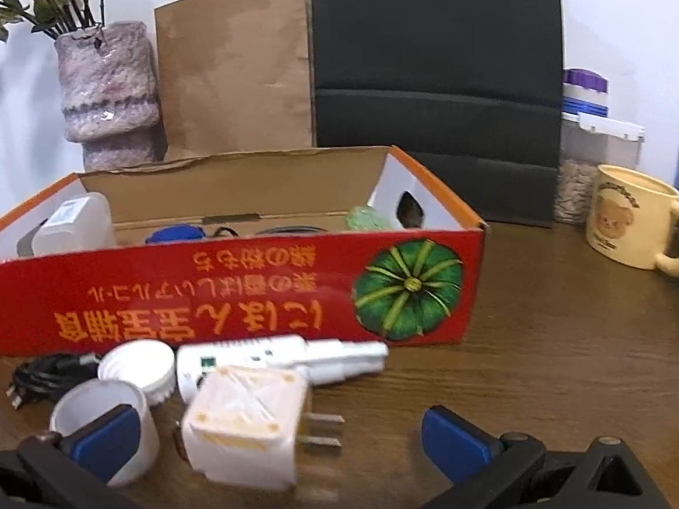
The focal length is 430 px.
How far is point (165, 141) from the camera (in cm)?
57.1
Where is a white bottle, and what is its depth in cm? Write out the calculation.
Pixel: (328, 362)
Edge pixels: (177, 375), (387, 347)
Apparent span = sqrt((387 - 177)**2 + (375 - 347)**2) = 212 px
Real span ~ 9.8 cm
Distance = focal length * real span / apparent span = 430 * 9.8 / 212 = 19.9 cm
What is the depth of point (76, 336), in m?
0.236
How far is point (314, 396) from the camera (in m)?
0.208
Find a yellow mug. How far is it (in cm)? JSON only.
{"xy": [629, 225], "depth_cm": 29.4}
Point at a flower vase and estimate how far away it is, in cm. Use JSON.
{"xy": [105, 65], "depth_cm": 43.1}
